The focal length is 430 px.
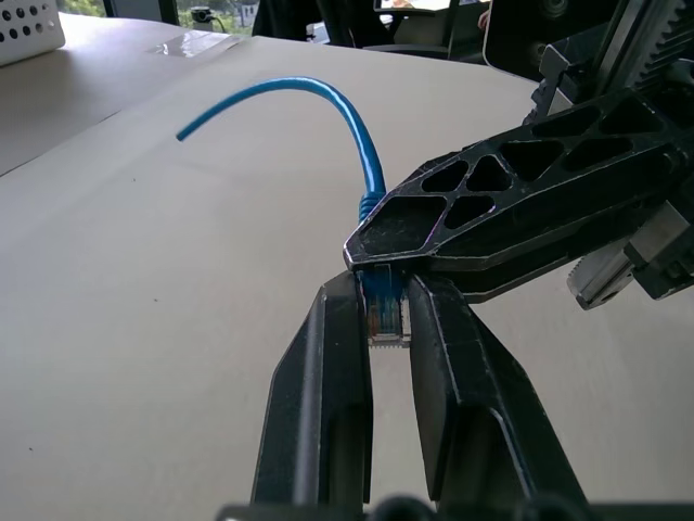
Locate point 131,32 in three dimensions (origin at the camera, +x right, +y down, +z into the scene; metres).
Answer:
(-0.268, -0.287, 0.526)

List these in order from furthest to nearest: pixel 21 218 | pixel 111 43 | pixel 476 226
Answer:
pixel 111 43 > pixel 21 218 > pixel 476 226

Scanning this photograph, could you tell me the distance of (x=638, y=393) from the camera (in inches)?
6.44

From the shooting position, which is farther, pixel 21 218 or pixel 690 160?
pixel 21 218

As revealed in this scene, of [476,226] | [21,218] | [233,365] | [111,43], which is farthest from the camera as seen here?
[111,43]

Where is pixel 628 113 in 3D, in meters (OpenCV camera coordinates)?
(0.063, -0.033, 0.095)

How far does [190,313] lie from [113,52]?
0.418 metres

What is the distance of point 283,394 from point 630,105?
0.096m

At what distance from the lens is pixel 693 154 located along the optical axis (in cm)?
8.4

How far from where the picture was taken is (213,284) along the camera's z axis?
0.195 metres

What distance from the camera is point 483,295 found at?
99mm

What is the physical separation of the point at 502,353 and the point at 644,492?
0.373 ft

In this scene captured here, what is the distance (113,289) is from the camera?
19.0 cm

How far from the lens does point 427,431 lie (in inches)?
2.80

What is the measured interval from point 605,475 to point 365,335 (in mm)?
120

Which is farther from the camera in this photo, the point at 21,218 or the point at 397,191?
the point at 21,218

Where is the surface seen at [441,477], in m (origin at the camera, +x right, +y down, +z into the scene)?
(0.015, 0.034, 0.067)

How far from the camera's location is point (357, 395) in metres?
0.062

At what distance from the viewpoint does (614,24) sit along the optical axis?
4.13 inches

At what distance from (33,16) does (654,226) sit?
1.622 feet

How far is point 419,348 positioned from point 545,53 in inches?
3.83

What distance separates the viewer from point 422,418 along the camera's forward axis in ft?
0.245

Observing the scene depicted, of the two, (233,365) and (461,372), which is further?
(233,365)
